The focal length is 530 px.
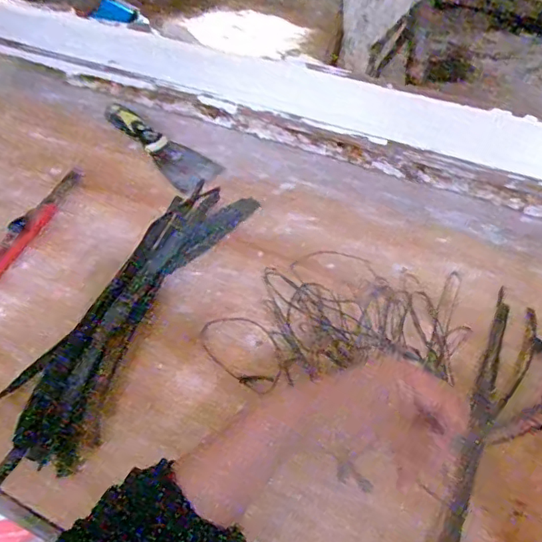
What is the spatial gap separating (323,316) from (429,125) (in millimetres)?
284

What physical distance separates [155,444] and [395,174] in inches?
14.88

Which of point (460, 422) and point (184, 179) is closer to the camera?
point (460, 422)

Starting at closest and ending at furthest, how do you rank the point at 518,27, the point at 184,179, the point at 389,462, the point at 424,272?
the point at 389,462
the point at 424,272
the point at 184,179
the point at 518,27

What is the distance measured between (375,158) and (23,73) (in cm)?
58.0

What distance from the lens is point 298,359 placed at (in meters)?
0.46

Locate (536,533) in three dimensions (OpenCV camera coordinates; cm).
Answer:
(18.5, 18.3, 34.5)

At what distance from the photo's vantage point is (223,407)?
43.7cm

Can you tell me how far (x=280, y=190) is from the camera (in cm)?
61.8

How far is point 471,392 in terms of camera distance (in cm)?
42.0

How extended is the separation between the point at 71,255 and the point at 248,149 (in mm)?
247

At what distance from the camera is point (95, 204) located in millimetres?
637

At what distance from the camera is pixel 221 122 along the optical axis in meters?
0.69

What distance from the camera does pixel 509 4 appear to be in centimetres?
215.1

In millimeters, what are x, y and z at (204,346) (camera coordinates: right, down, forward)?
(-60, 70, 489)

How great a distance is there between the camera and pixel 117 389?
469 millimetres

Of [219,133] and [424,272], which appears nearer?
[424,272]

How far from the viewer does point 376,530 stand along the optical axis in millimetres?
363

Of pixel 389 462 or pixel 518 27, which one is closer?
pixel 389 462

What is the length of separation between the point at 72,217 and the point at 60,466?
0.29 m

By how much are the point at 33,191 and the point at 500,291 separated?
0.56m

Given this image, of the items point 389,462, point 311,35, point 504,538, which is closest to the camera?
point 504,538

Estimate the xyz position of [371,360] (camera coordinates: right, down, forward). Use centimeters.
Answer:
(8.5, 7.6, 44.0)
